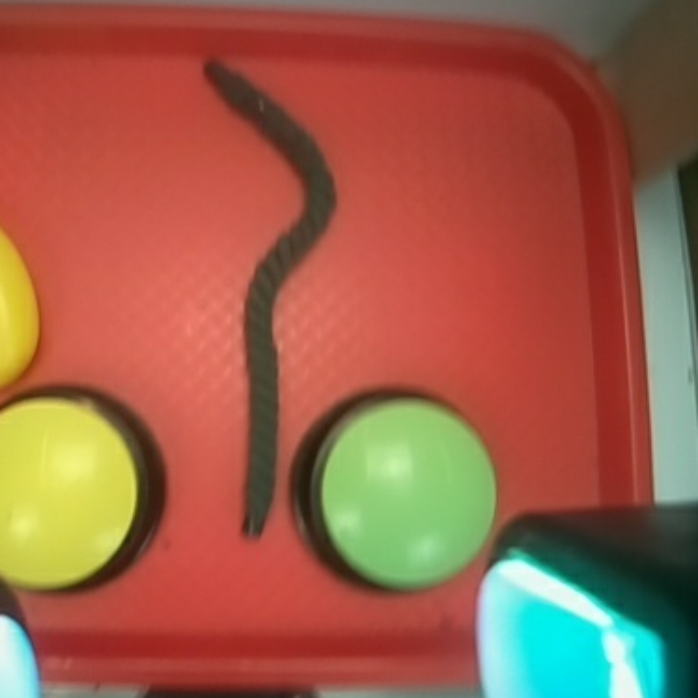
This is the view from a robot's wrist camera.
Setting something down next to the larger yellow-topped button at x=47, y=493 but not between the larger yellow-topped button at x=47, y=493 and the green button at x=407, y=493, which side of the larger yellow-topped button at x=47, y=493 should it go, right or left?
Left
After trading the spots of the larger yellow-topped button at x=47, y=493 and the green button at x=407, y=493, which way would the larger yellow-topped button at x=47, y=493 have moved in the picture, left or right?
Right
